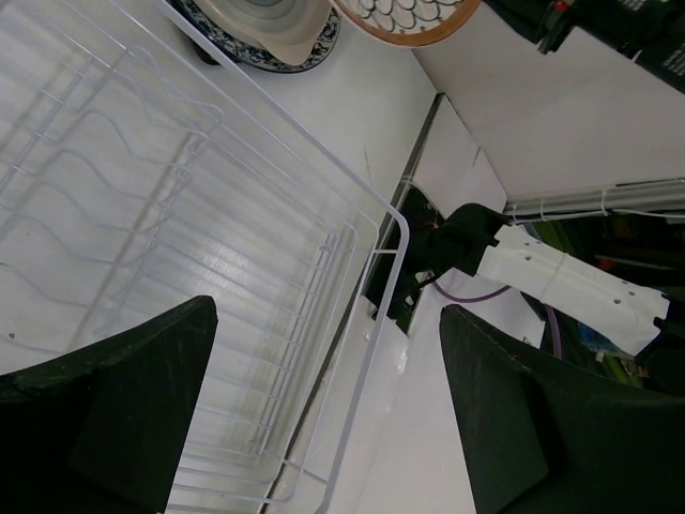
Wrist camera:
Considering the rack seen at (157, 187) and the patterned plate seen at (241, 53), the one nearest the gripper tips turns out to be the rack.
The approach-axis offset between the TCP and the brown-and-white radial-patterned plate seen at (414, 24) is 0.268 m.
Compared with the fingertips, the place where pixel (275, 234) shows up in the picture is higher.
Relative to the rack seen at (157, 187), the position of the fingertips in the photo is lower.
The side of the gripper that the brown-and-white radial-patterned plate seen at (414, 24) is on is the right.
